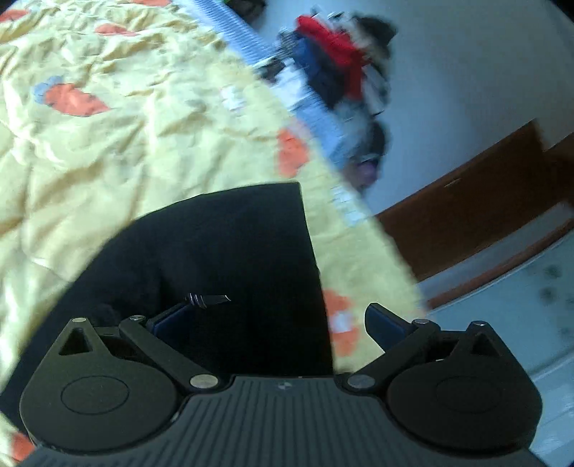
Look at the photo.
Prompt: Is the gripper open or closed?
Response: It is open

Prompt: Between point [376, 123] and point [311, 76], which is further from where the shot was taken? Tell me briefly.
Response: Point [376, 123], I'd say.

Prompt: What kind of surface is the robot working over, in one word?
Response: Bed

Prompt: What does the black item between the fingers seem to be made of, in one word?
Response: Fabric

